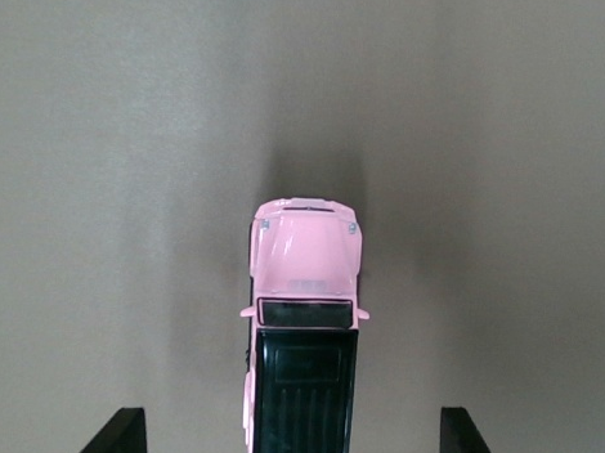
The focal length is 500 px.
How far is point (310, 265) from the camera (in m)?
0.224
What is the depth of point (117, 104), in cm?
23.1
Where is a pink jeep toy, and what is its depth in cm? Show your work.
Position in the image: (305, 313)
Endpoints: (250, 339), (357, 339)
Size in the image = 357 − 250 = 107 px
Physical size ≈ 4.5 cm
Distance = focal length × physical size / size in the image = 500 × 4.5 / 107 = 21.0 cm
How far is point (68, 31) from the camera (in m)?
0.223
